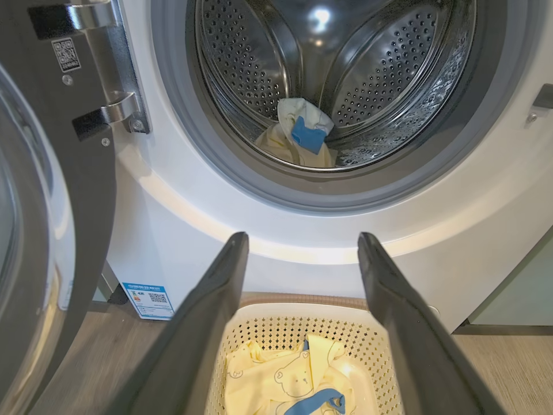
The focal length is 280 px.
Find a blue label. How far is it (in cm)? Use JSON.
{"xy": [147, 295], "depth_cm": 45.8}
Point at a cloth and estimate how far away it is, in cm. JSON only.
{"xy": [291, 140], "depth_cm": 52.2}
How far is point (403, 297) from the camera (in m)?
0.07
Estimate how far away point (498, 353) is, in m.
0.55
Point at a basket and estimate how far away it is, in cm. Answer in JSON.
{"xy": [275, 324], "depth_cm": 46.7}
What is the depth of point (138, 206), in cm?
33.2
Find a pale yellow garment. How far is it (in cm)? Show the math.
Pixel: (273, 378)
Opposite edges: (226, 375), (342, 374)
Apparent size = √((342 - 226)² + (375 - 374)²) = 116 px
Physical size ≈ 19.2 cm
Distance = focal length · physical size / apparent size = 280 · 19.2 / 116 = 46.3 cm
